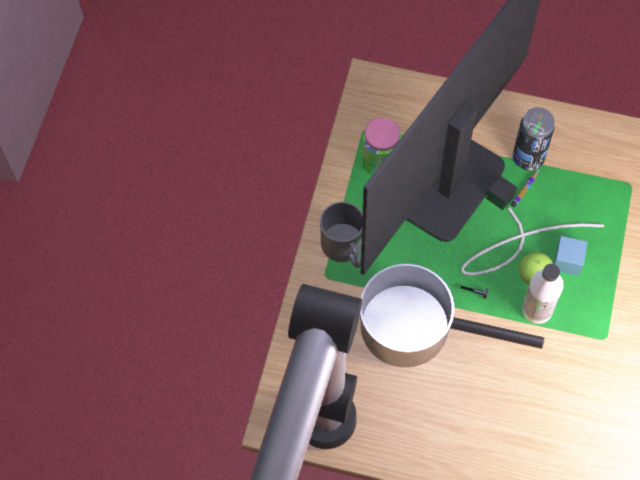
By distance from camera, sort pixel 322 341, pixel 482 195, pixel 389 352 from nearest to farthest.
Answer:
pixel 322 341, pixel 389 352, pixel 482 195

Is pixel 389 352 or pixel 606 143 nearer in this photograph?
pixel 389 352

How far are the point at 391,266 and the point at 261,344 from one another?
3.219 feet

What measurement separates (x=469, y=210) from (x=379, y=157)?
0.206 metres

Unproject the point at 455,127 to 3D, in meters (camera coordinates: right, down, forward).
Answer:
(0.239, -0.198, 2.299)

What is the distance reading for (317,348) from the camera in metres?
1.889

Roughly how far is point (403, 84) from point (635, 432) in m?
0.835

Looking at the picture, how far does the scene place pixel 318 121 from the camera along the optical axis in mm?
3574

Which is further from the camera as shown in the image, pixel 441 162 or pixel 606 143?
pixel 606 143

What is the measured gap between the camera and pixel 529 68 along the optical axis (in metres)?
3.636

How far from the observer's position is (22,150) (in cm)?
347.9

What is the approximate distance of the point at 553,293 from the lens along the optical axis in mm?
2321

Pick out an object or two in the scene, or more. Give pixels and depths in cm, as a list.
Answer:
- jar [378, 142]: 247.0 cm
- monitor [440, 143]: 234.1 cm

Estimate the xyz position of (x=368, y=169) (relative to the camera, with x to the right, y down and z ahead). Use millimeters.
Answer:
(95, -138, 2559)

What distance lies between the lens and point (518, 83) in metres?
3.616

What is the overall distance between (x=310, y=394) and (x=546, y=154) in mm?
902

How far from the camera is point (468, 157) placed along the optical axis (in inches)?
101.55

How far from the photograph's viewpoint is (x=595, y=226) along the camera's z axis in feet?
8.268
